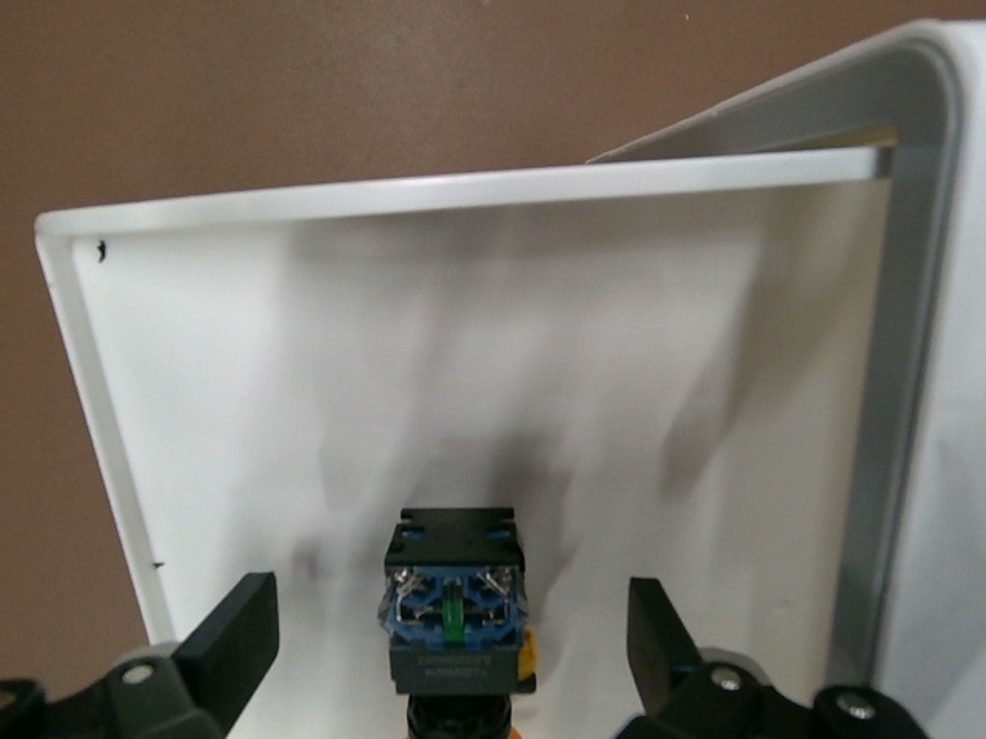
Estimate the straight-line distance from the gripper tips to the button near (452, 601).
About 1.9 centimeters.
